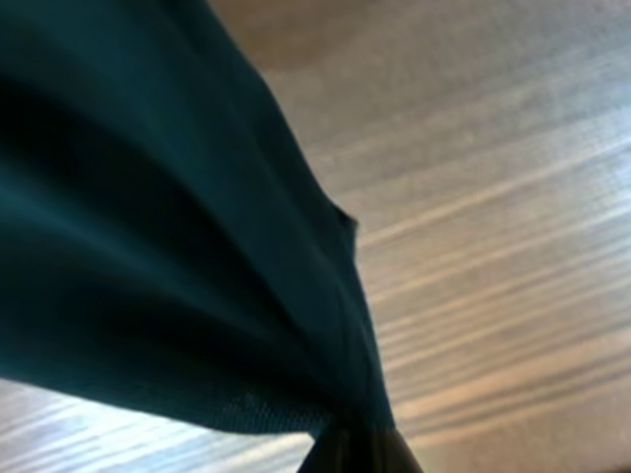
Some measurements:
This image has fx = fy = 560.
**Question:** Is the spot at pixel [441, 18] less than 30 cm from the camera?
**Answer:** Yes

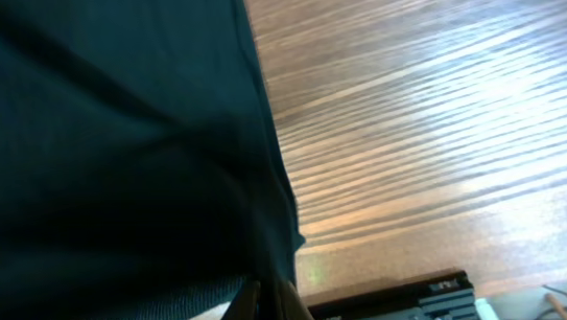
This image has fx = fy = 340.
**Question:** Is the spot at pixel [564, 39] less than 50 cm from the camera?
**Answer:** Yes

